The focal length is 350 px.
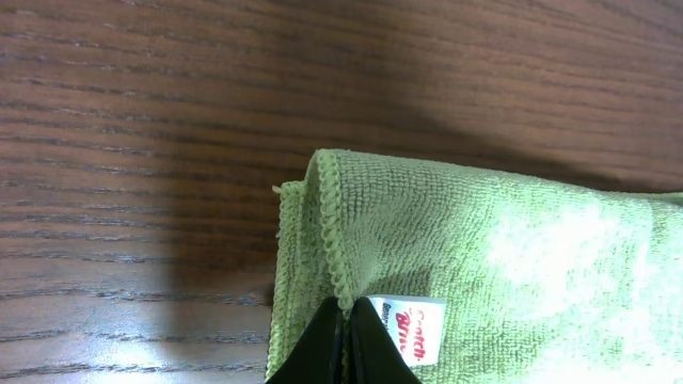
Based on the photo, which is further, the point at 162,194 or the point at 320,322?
the point at 162,194

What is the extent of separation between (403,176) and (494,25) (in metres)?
0.086

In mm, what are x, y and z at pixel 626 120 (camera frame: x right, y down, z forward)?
(137, -35, 166)

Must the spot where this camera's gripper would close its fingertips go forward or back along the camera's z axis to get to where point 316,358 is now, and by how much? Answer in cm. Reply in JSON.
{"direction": "back", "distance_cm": 3.4}

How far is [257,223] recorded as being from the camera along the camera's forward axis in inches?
4.47

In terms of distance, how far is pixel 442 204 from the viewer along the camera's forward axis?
105mm

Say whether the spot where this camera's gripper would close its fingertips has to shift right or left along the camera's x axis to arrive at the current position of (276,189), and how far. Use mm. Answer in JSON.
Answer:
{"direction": "left", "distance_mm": 21}

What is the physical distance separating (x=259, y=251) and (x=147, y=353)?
0.045 meters

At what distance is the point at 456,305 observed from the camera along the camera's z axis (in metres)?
0.115

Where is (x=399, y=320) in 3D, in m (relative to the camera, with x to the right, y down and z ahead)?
(0.017, 0.039, 0.105)

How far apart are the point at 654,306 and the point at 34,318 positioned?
0.219 meters

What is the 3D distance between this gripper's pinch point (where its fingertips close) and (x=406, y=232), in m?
0.031

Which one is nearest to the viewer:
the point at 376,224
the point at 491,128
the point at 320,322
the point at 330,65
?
the point at 320,322

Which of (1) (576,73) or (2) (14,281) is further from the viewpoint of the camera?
(1) (576,73)

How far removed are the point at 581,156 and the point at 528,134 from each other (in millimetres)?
32

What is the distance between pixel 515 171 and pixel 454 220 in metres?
0.056

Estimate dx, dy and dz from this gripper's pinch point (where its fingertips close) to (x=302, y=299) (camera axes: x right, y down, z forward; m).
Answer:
(-0.012, -0.001, 0.011)

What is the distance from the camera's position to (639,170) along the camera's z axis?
17.0cm

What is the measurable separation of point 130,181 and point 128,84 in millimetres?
28

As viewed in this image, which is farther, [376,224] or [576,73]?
[576,73]

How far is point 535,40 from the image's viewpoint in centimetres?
14.6

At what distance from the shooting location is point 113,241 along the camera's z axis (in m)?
0.101

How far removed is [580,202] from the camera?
4.91 inches

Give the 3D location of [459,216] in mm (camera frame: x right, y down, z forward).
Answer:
(36, 7, 108)

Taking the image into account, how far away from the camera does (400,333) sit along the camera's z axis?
0.105m

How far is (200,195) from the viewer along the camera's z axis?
4.24 inches

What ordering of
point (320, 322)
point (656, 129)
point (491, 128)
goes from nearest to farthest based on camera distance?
point (320, 322) < point (491, 128) < point (656, 129)
